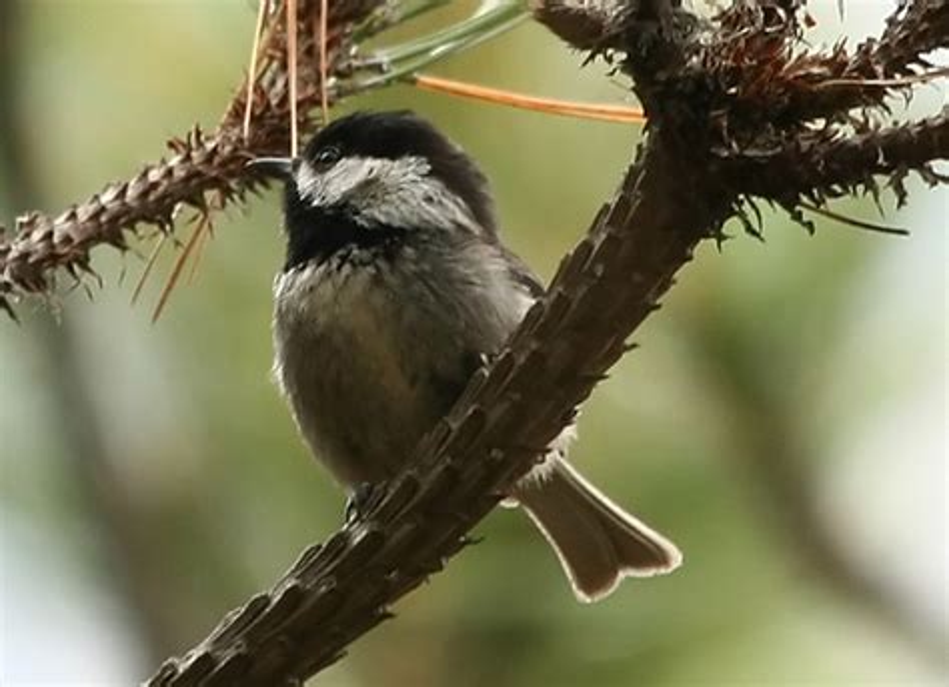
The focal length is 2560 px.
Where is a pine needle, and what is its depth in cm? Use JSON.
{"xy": [531, 101], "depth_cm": 37.8}
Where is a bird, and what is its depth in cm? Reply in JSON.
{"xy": [419, 327], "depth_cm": 44.7}
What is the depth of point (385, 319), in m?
0.45
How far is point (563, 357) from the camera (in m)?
0.34
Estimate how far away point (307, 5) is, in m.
0.36
